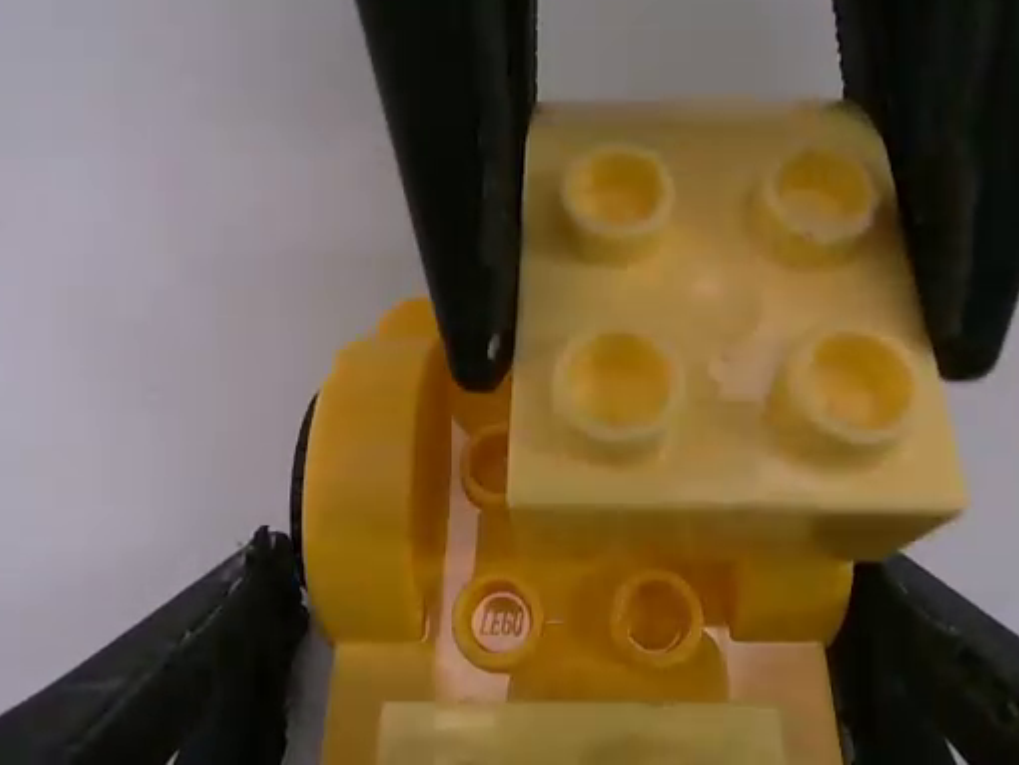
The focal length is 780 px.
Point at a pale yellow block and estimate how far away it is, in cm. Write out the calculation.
Location: (524, 734)
Opposite edges: (380, 734), (780, 734)
Size in the image = 780 − 380 = 400 px
Physical size ≈ 3.3 cm
Distance = focal length × physical size / size in the image = 780 × 3.3 / 400 = 6.4 cm
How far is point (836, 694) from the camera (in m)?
0.09
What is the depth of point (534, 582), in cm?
7.9
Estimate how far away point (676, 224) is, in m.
0.07
